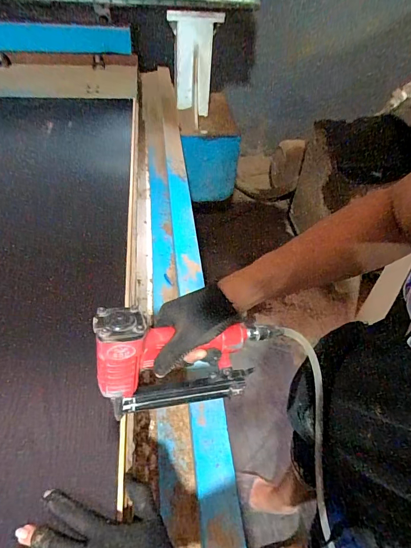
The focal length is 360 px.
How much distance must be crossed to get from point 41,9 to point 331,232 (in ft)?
4.558

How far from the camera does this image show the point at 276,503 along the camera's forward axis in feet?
3.963

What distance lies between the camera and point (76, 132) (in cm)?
117.7

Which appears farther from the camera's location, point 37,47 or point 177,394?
point 37,47

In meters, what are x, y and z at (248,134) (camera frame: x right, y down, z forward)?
(0.291, -0.949, 2.422)

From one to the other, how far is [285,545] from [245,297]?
1121mm

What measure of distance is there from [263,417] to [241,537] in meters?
0.929

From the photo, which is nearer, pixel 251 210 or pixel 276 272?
pixel 276 272

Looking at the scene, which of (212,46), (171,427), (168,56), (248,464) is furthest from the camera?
(168,56)

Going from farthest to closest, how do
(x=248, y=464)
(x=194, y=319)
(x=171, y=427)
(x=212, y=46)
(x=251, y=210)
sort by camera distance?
1. (x=251, y=210)
2. (x=212, y=46)
3. (x=248, y=464)
4. (x=171, y=427)
5. (x=194, y=319)

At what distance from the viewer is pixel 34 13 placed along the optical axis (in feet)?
4.184

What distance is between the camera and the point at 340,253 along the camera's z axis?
1.469ft

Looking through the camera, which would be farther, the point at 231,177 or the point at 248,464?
the point at 231,177

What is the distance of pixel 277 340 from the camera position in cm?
154.2

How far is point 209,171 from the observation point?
1.728m

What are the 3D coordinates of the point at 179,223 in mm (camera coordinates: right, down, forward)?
(-78, -150, 1050)

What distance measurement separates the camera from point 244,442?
1389 millimetres

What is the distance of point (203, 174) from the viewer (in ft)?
5.661

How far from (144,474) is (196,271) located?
0.477 m

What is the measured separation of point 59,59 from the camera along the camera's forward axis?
146.5 cm

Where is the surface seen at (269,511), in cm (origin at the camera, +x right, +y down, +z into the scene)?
(21.7, 80.2, 119.8)

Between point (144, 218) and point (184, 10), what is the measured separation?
0.748 metres

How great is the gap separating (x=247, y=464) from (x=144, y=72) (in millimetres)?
1839
